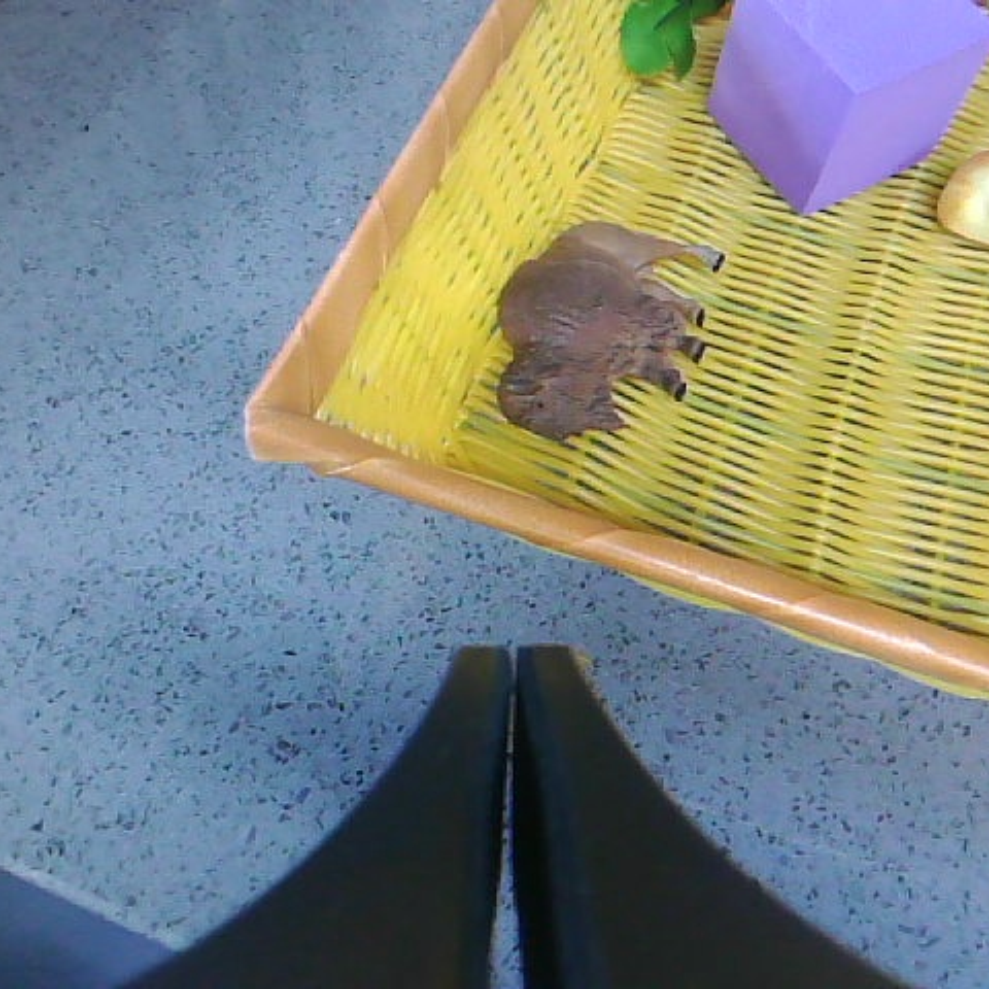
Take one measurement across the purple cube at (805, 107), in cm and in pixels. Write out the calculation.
Actual size ≈ 8.3 cm
Edge pixels: (709, 107), (957, 107)
Apparent size = 957 - 709 = 248 px
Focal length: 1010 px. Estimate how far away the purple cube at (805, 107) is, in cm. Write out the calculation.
Depth = focal length * actual size / apparent size = 1010 * 8.3 / 248 = 33.8 cm
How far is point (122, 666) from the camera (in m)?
0.278
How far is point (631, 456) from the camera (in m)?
0.300
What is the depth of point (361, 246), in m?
0.258
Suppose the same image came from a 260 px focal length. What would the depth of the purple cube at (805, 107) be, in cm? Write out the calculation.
Depth = focal length * actual size / apparent size = 260 * 8.3 / 248 = 8.7 cm
